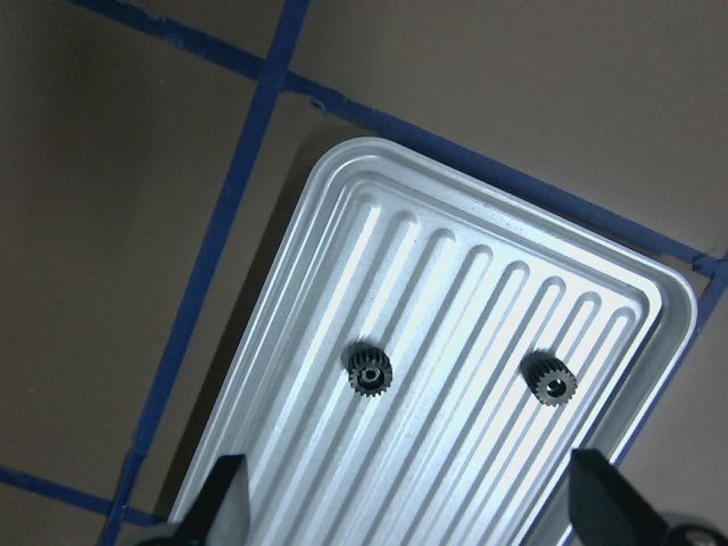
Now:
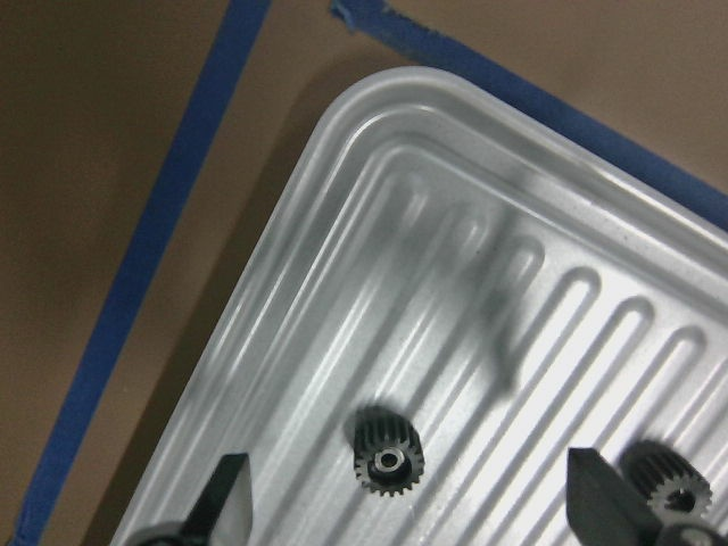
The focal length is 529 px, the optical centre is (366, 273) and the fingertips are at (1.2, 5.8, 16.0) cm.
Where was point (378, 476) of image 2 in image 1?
[364, 384]
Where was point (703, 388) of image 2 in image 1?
[567, 316]
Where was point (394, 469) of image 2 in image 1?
[374, 379]
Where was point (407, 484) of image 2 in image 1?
[383, 387]
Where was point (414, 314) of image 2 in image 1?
[379, 282]
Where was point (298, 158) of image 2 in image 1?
[300, 195]
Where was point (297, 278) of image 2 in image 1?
[304, 265]
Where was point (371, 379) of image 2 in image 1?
[356, 325]
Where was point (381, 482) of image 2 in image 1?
[366, 388]
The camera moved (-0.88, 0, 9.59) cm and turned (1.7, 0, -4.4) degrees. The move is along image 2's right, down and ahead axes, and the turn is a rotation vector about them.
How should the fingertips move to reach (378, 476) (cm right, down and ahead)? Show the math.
In image 1: (364, 384)
Lens distortion: small
With the camera's turn undone = (364, 384) rotated by (-1.7, 0, 4.4) degrees = (355, 400)
Parallax in y = 400 - 476 = -76 px
Pixels from centre = 400 - 273 = 127 px
Depth = (focal length * move down - pixels from centre * move ahead) / parallax = (529 * 0 - 127 * 9.59) / (-76) = (0 - 1217.93) / (-76) = -1217.93 / (-76) = 16.0 cm
Right of the camera = (x - centre x) * depth / focal length = (378 - 366) * 16.0 / 529 = 0.4 cm
Down from the camera = (y - centre y) * depth / focal length = (476 - 273) * 16.0 / 529 = 6.1 cm
From the fingertips = (right, down, depth) - fingertips = (0.4, 6.1, 16.0) - (1.2, 5.8, 16.0) = (-0.8, 0.3, 0.0) cm
Between the fingers? yes
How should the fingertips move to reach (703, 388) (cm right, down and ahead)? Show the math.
In image 1: (567, 316)
Lens distortion: small
With the camera's turn undone = (567, 316) rotated by (-1.7, 0, 4.4) degrees = (563, 347)
Parallax in x = 563 - 703 = -140 px
Pixels from centre = 563 - 366 = 197 px
Depth = (focal length * move right - pixels from centre * move ahead) / parallax = (529 * (-0.88) - 197 * 9.59) / (-140) = (-465.52 - 1889.23) / (-140) = -2354.75 / (-140) = 16.8 cm
Right of the camera = (x - centre x) * depth / focal length = (703 - 366) * 16.8 / 529 = 10.7 cm
Down from the camera = (y - centre y) * depth / focal length = (388 - 273) * 16.8 / 529 = 3.7 cm
From the fingertips = (right, down, depth) - fingertips = (10.7, 3.7, 16.8) - (1.2, 5.8, 16.0) = (9.5, -2.1, 0.8) cm
Between the fingers? no
